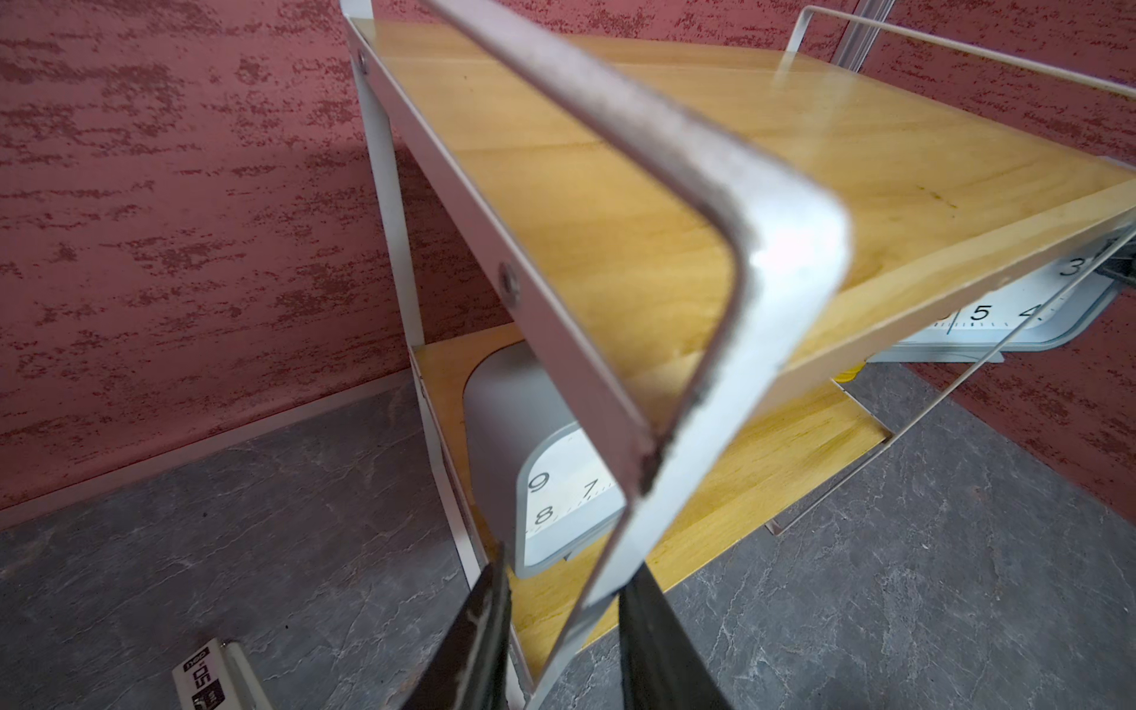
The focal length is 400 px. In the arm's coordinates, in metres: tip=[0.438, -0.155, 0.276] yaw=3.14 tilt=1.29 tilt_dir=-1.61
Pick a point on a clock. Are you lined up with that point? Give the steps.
Clock: pixel (546, 491)
Spot straight below the gripper: (564, 577)
Error right in the picture ≈ -0.001 m
Error up in the picture ≈ 0.041 m
Picture right, in the arm's axes = (cos(yaw), sin(yaw)) = (cos(3.14), sin(3.14)) = (-1.000, 0.002)
Picture up, in the arm's axes = (-sin(yaw), cos(yaw)) = (-0.002, -1.000)
Move = error right × picture right + error up × picture up = -0.001 × (-1.000, 0.002) + 0.041 × (-0.002, -1.000) = (0.001, -0.041) m
Goal = tip + move = (0.438, -0.155) + (0.001, -0.041) = (0.439, -0.196) m
Distance to move = √(0.001² + (-0.041)²) = 0.041 m
Lined up (within 0.02 m)? 0.041 ≥ 0.02, so no
